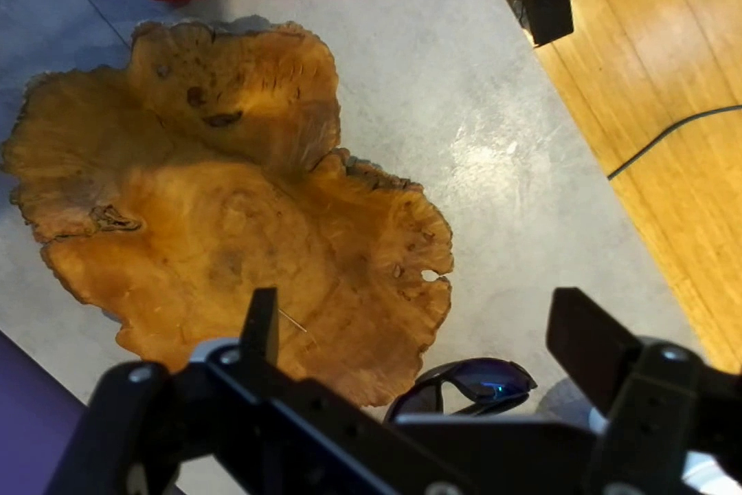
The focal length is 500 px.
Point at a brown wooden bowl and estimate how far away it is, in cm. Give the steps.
Position in the image: (219, 227)
Edges: (107, 313), (345, 149)
Size in pixels = √((345 - 107)² + (313 - 149)²) = 289 px
Actual size ≈ 19.7 cm
Depth = focal length × actual size / size in pixels = 500 × 19.7 / 289 = 34.1 cm
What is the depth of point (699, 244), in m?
1.315
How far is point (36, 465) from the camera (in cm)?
41.2
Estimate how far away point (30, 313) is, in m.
0.390
